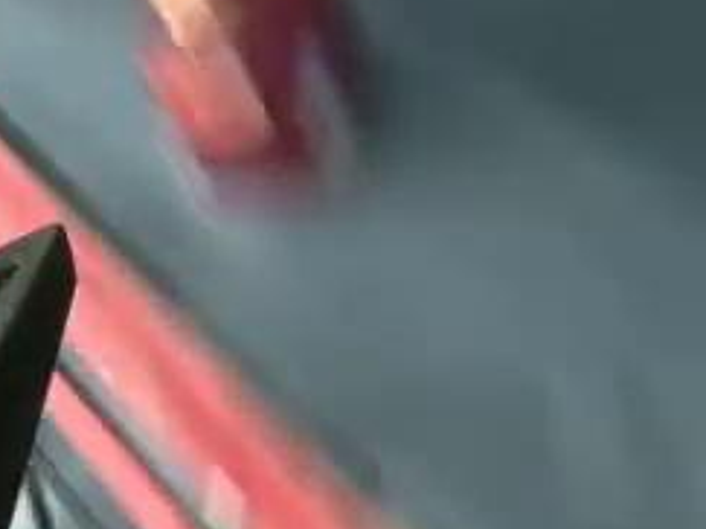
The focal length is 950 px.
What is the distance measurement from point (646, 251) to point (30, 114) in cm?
20.0

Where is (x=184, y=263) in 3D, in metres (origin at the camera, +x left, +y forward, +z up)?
(0.051, 0.293, 0.000)

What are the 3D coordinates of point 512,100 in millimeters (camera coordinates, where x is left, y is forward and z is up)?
(-57, 342, 58)

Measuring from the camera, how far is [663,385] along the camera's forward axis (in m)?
0.27

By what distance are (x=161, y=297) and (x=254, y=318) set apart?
1.12 inches

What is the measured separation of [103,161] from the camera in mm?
306

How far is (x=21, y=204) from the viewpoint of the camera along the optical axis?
30.2 centimetres

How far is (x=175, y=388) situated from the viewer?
0.894 feet

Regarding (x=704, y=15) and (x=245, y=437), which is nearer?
(x=245, y=437)

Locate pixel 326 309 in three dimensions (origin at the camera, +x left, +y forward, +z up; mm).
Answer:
(8, 288, -14)

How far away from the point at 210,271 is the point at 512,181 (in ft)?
0.34

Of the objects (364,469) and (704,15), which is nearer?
(364,469)

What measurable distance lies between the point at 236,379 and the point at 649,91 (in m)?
0.18

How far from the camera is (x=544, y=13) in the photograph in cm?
36.8

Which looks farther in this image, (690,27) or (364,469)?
(690,27)

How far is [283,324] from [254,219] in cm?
4.0

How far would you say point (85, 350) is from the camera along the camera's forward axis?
0.959 feet

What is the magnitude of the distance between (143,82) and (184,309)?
85mm

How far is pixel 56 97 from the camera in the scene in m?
0.32

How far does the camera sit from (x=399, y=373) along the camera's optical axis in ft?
0.91

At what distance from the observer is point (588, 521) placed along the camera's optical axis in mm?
249
